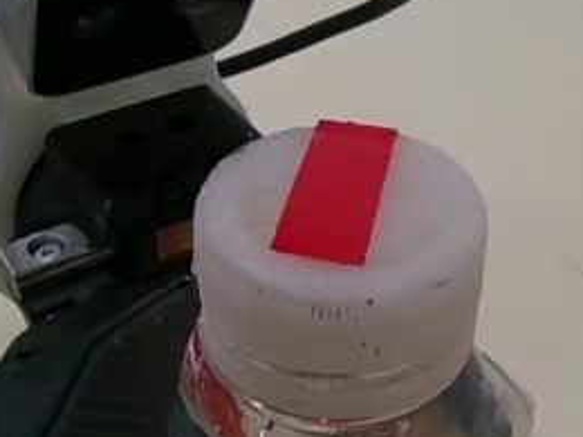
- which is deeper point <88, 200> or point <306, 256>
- Point <88, 200>.
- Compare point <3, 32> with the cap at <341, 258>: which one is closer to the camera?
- The cap at <341, 258>.
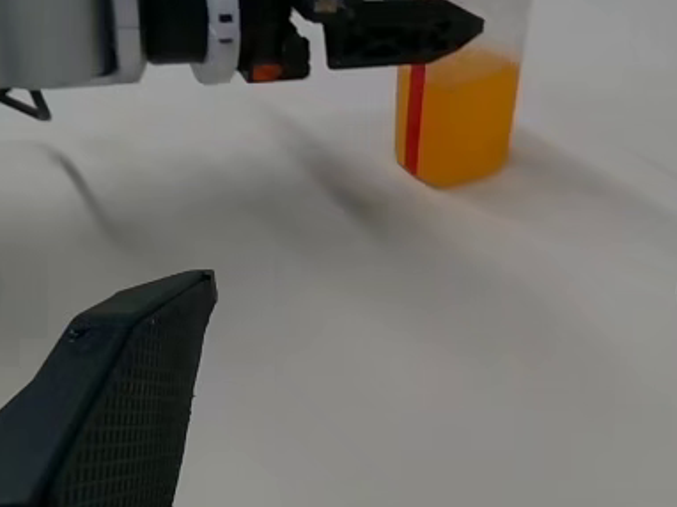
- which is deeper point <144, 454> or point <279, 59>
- Point <279, 59>.
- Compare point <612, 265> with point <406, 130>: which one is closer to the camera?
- Point <612, 265>.
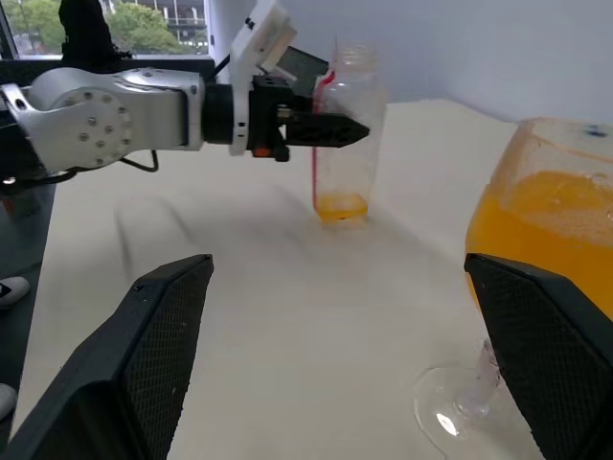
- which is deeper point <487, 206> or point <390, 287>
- Point <390, 287>.
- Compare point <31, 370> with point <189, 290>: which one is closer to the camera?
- Point <189, 290>.
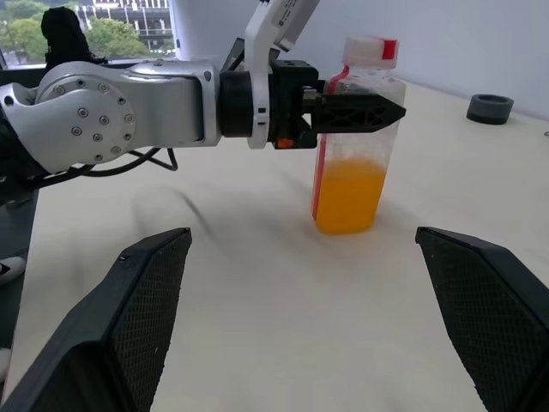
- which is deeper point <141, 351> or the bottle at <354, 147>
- The bottle at <354, 147>.
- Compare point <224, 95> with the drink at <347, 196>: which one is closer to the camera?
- Point <224, 95>.
